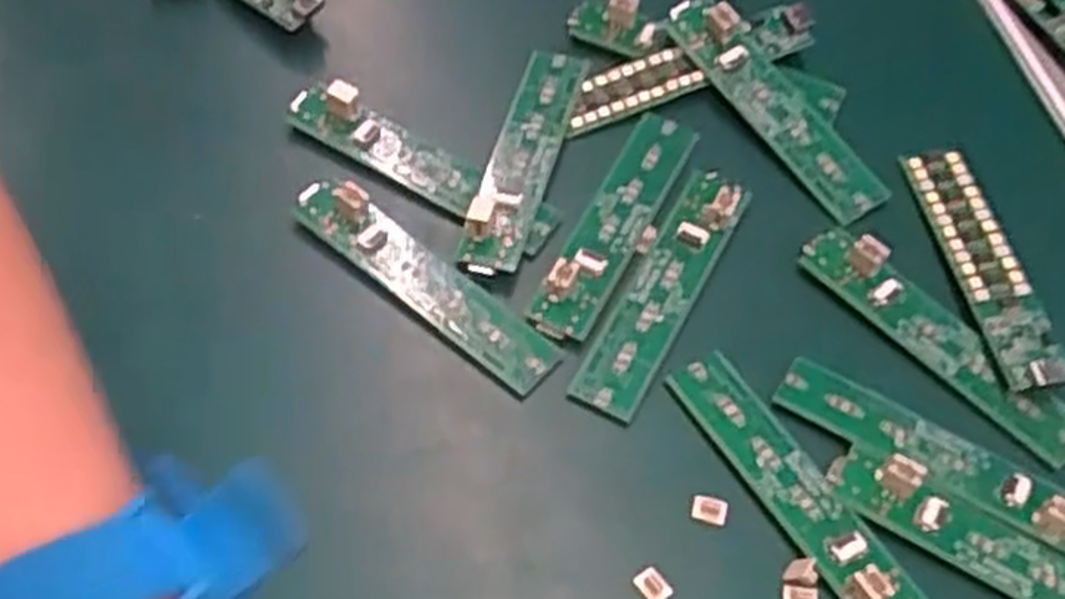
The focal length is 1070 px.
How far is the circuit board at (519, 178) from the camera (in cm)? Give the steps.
Edges: (559, 53), (480, 276)
True size ≈ 6.6 cm
Apparent size = √((559 - 480)² + (276 - 53)²) = 237 px
Distance from the camera = focal length × true size / apparent size = 1070 × 6.6 / 237 = 29.8 cm
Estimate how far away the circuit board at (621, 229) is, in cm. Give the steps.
Edges: (672, 119), (549, 337)
True size ≈ 6.8 cm
Apparent size = √((672 - 549)² + (337 - 119)²) = 250 px
Distance from the camera = focal length × true size / apparent size = 1070 × 6.8 / 250 = 29.1 cm
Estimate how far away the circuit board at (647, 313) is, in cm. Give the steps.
Edges: (723, 176), (595, 412)
True size ≈ 7.1 cm
Apparent size = √((723 - 595)² + (412 - 176)²) = 268 px
Distance from the camera = focal length × true size / apparent size = 1070 × 7.1 / 268 = 28.3 cm
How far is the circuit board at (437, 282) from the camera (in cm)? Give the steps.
Edges: (306, 187), (542, 378)
True size ≈ 8.0 cm
Apparent size = √((542 - 306)² + (378 - 187)²) = 304 px
Distance from the camera = focal length × true size / apparent size = 1070 × 8.0 / 304 = 28.2 cm
